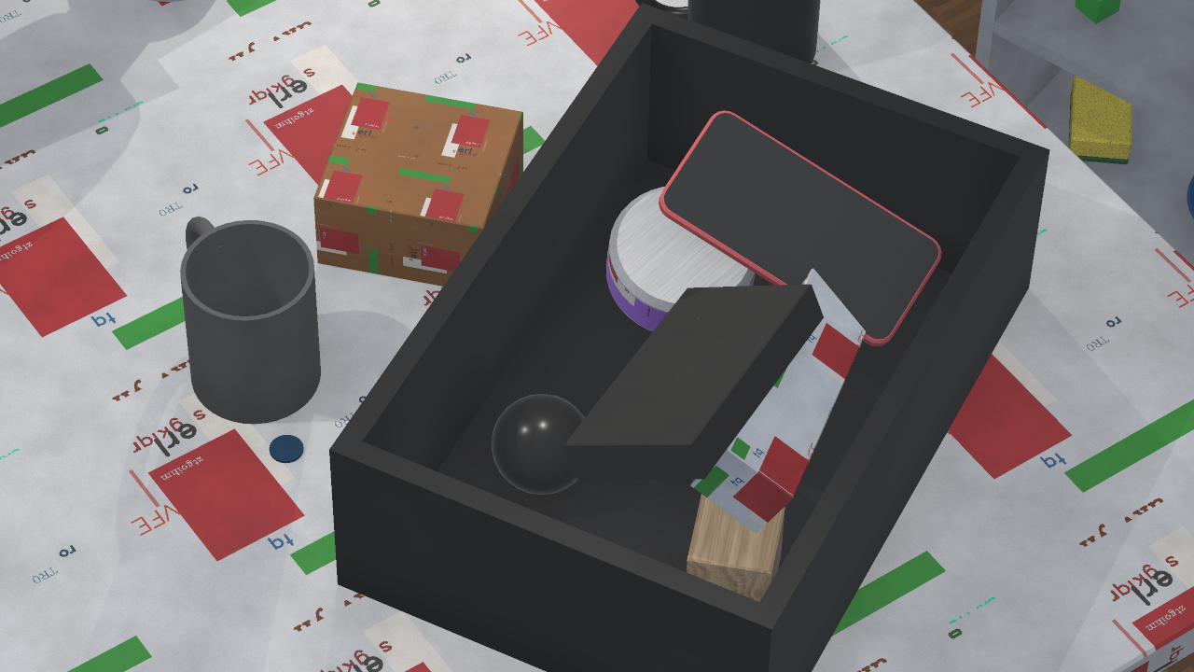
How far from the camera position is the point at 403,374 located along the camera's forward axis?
2.074 metres

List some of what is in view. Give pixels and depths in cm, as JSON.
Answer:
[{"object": "phone", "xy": [798, 223], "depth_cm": 216.2}]

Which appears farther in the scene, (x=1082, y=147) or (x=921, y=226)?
(x=1082, y=147)

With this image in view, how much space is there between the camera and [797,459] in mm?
2055

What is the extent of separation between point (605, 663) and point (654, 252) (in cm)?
24.8

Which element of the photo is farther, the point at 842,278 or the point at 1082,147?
the point at 1082,147

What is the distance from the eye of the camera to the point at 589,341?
224.5cm

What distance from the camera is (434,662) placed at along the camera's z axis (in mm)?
2098

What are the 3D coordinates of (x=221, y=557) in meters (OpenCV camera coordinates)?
(-0.210, 0.124, 2.142)

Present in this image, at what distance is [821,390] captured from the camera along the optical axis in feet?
6.884

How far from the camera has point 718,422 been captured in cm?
202.0

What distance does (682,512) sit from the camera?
2.164 metres

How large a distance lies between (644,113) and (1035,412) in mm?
299

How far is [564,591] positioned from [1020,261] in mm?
376

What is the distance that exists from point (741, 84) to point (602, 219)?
122 millimetres

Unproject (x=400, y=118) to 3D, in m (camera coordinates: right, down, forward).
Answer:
(-0.117, -0.130, 2.283)

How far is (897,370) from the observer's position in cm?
208.1

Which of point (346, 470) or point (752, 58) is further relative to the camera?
point (752, 58)
